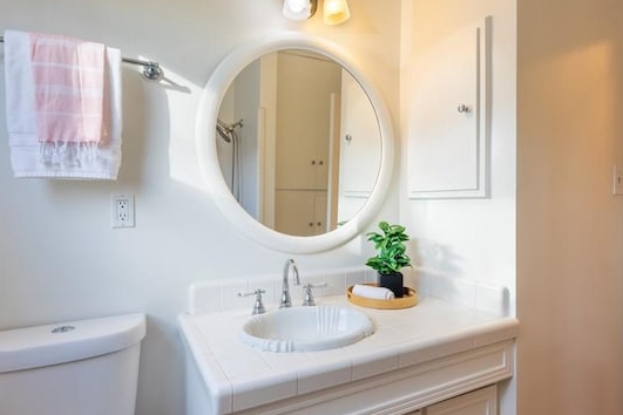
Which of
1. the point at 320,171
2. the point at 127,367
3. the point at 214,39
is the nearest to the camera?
the point at 127,367

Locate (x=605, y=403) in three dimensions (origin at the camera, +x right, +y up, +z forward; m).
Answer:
(1.22, -0.81, 1.51)

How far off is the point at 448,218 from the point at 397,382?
0.69m

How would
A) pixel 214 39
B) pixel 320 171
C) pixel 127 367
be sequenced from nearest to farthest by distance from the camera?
pixel 127 367, pixel 214 39, pixel 320 171

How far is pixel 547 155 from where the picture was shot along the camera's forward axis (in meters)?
1.27

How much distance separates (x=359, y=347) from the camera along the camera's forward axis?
0.97 metres

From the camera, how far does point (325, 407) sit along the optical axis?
0.89 m

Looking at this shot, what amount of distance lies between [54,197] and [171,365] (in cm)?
67

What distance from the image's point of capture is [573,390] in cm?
139

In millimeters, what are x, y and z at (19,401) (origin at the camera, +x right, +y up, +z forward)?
(-757, -502, 923)

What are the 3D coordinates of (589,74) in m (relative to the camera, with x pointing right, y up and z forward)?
(1.09, 0.53, 1.40)

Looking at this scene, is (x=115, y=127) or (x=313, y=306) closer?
(x=115, y=127)

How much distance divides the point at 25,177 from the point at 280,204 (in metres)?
0.81

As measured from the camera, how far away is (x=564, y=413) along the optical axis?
1372 millimetres

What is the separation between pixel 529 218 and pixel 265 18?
121 cm

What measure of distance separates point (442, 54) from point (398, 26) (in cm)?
34

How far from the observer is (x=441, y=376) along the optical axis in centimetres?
107

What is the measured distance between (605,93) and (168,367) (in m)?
2.00

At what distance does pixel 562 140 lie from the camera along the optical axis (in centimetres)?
132

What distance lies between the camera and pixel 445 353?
1051 millimetres

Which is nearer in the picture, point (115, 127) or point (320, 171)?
point (115, 127)

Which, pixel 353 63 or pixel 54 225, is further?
pixel 353 63

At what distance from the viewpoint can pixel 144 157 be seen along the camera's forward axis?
3.89 feet
